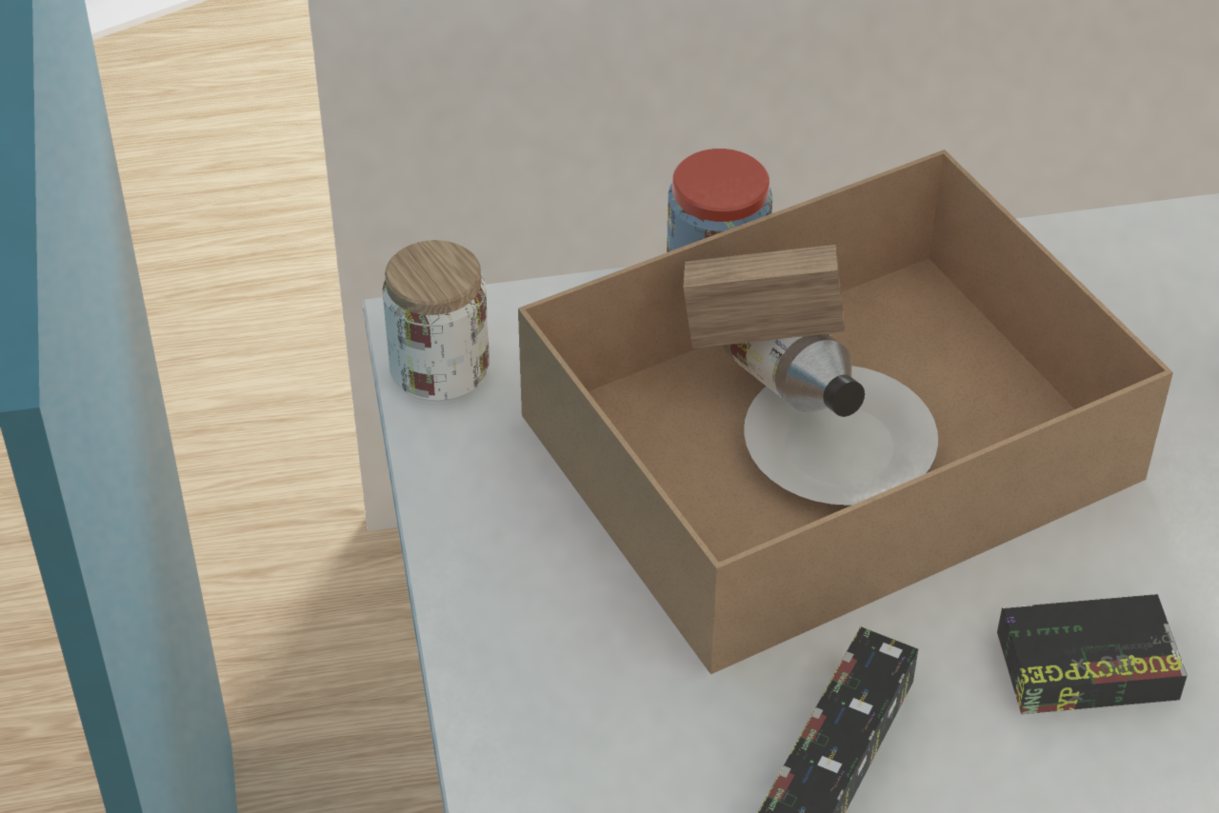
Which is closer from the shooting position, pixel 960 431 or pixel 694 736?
pixel 694 736

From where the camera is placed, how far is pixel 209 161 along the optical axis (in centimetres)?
301.6

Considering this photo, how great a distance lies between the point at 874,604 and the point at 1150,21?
82.5cm

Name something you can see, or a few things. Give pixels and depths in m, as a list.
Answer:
- bottle [804,371]: 1.758 m
- jar [436,320]: 1.786 m

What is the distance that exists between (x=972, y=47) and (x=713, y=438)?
616 millimetres

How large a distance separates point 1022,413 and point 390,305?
20.35 inches

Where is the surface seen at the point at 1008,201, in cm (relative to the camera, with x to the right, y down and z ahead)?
(41.8, -21.5, 238.3)

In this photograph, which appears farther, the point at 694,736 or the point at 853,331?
the point at 853,331

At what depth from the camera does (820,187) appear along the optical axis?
2.319 meters

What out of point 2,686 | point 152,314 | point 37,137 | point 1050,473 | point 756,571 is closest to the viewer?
point 37,137

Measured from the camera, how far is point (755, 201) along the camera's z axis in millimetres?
1830

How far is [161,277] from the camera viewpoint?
9.374ft

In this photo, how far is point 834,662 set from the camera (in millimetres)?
1669

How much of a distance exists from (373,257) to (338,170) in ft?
0.391

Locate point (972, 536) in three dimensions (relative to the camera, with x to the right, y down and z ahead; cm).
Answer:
(27.5, 9.8, 171.9)

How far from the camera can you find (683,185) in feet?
6.044

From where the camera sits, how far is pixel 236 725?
2376 mm

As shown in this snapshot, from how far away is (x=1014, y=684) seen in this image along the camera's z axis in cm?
164.6
